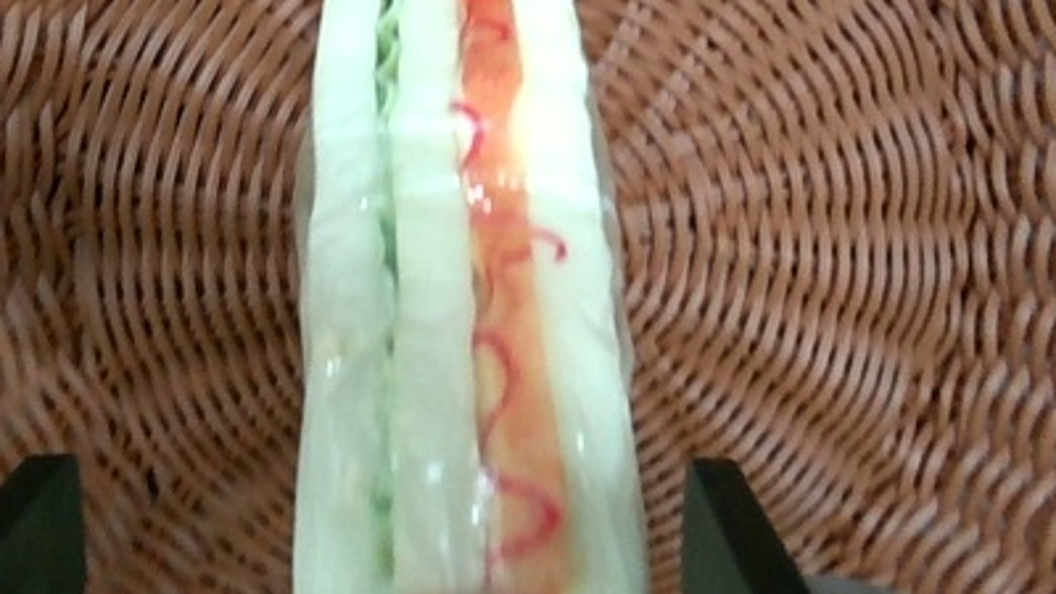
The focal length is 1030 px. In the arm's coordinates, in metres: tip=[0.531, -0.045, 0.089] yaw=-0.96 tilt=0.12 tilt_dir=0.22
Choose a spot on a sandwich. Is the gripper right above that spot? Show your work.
Sandwich: at (460, 323)
Spot straight below the gripper: (390, 476)
Offset right in the image ≈ 0.011 m
Offset up in the image ≈ 0.025 m
Image right, in the arm's axes = (cos(yaw), sin(yaw)) = (cos(-0.96), sin(-0.96)) = (0.574, -0.819)
Image up, in the arm's axes = (-sin(yaw), cos(yaw)) = (0.819, 0.574)
Move = offset right · image right + offset up · image up = 0.011 · (0.574, -0.819) + 0.025 · (0.819, 0.574) = (0.027, 0.005) m
Target = tip + move = (0.531, -0.045) + (0.027, 0.005) = (0.558, -0.040) m
Distance to move = √(0.027² + 0.005²) = 0.027 m
Lined up (within 0.02 m)? 0.027 ≥ 0.02, so no
